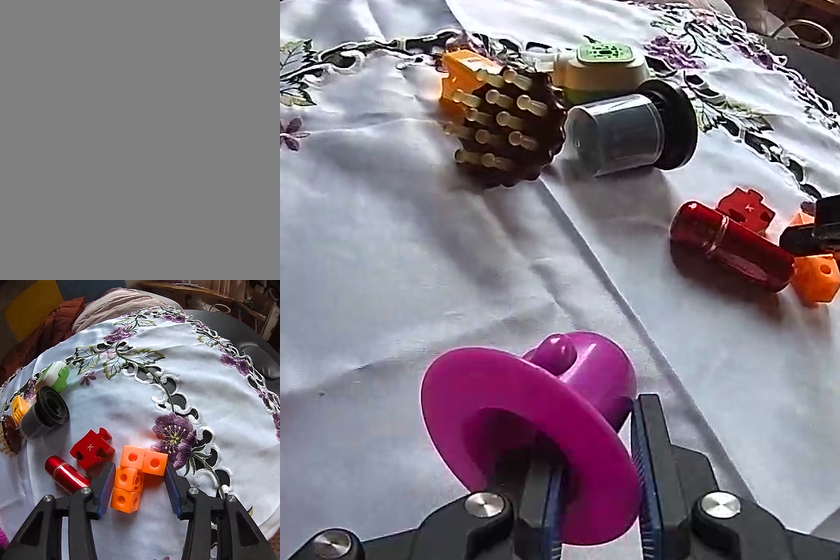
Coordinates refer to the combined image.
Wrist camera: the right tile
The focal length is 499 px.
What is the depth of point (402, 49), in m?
0.30
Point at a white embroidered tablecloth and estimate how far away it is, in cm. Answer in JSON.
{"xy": [353, 262], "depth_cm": 19.4}
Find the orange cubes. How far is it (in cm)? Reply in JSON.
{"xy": [819, 278], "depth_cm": 26.8}
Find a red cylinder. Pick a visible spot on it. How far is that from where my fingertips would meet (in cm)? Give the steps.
Where the fingertips would meet: at (599, 405), depth ≈ 13.1 cm
Red cylinder: at (730, 249), depth ≈ 26.2 cm
Forward = object depth - fingertip depth = 26.2 - 13.1 = 13.1 cm
Right of the fingertips ≈ 7.0 cm
Down from the fingertips ≈ -4.9 cm
Distance = √(forward² + right² + down²) = √(13.1² + 7.0² + (-4.9)²) = 15.6 cm
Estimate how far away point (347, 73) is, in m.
0.27
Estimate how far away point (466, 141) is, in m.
0.25
